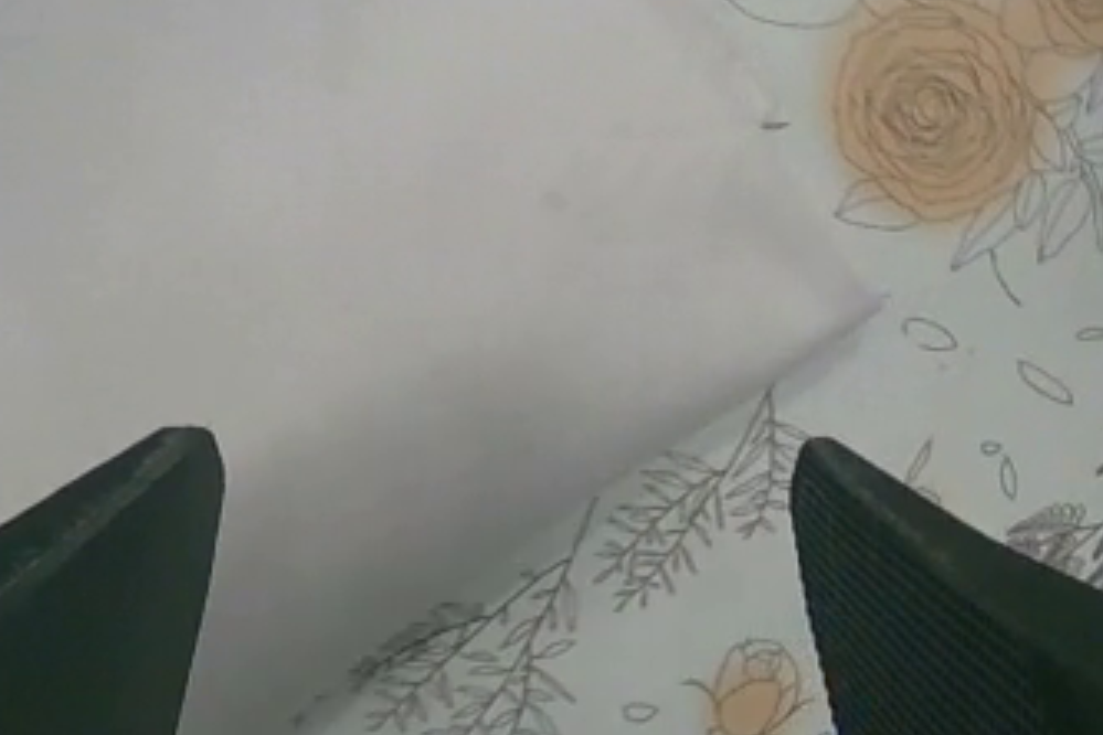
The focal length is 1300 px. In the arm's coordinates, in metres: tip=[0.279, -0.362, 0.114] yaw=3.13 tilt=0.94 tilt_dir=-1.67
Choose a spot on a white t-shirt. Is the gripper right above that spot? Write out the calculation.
White t-shirt: at (41, 137)
Going straight down, the gripper lands at: (448, 439)
Offset right in the picture: about -0.069 m
Offset up in the picture: about 0.049 m
Picture right, in the arm's axes = (cos(yaw), sin(yaw)) = (cos(3.13), sin(3.13)) = (-1.000, 0.012)
Picture up, in the arm's axes = (-sin(yaw), cos(yaw)) = (-0.012, -1.000)
Move = offset right * picture right + offset up * picture up = -0.069 * (-1.000, 0.012) + 0.049 * (-0.012, -1.000) = (0.068, -0.050) m
Goal = tip + move = (0.279, -0.362) + (0.068, -0.050) = (0.347, -0.412) m
Length of the move = sqrt(0.068^2 + (-0.050)^2) = 0.084 m
Lined up (within 0.02 m)? 0.084 >= 0.02, so no
